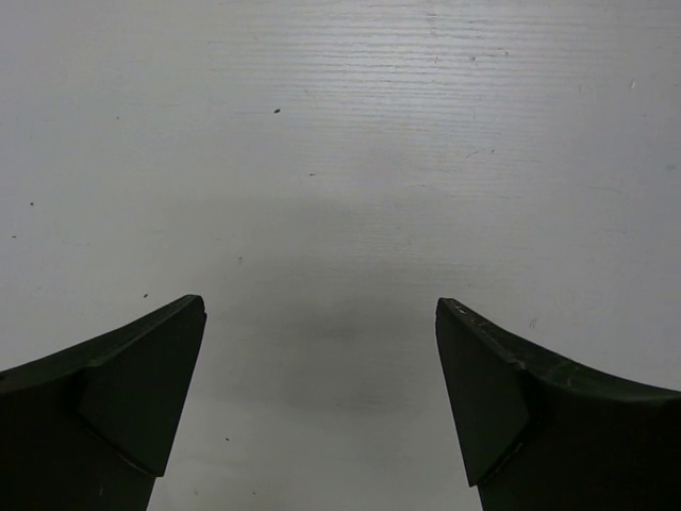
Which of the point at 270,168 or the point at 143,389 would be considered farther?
the point at 270,168

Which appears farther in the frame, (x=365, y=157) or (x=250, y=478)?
(x=250, y=478)

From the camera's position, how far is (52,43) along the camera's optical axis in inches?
10.34

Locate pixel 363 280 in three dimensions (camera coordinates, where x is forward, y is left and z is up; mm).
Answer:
(276, -20, -14)

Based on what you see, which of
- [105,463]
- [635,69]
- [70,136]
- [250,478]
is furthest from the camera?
[250,478]

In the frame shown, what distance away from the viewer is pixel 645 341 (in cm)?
26.7

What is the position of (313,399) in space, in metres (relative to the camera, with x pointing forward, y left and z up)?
(0.300, 0.014, -0.101)

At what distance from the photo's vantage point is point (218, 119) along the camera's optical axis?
26.3 centimetres

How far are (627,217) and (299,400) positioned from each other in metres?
0.245

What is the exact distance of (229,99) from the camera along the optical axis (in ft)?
0.851

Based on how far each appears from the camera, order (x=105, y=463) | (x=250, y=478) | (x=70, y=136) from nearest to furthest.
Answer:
(x=105, y=463) < (x=70, y=136) < (x=250, y=478)

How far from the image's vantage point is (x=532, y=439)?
0.078 metres

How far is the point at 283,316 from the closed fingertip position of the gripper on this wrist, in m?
0.143

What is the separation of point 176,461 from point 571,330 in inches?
11.99

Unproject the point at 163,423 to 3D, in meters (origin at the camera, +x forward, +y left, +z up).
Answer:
(0.116, 0.047, -0.046)

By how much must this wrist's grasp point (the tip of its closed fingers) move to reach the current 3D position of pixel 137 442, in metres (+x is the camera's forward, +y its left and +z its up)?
(-0.048, 0.042, -0.028)

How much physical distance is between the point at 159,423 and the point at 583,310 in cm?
25.9

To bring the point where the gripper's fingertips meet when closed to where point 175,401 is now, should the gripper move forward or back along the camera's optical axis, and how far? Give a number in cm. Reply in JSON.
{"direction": "back", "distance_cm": 2.4}

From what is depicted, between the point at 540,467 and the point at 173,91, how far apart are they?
0.273 m

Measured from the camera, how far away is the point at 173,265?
287 mm

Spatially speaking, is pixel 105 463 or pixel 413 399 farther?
pixel 413 399

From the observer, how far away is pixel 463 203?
0.259m

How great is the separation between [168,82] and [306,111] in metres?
0.090

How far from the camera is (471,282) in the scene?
270 mm

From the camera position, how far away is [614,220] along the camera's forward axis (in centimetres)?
25.2

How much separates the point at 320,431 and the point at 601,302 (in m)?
0.209

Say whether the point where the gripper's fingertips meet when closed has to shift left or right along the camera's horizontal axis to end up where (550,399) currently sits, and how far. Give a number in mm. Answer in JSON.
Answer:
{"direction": "right", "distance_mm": 43}
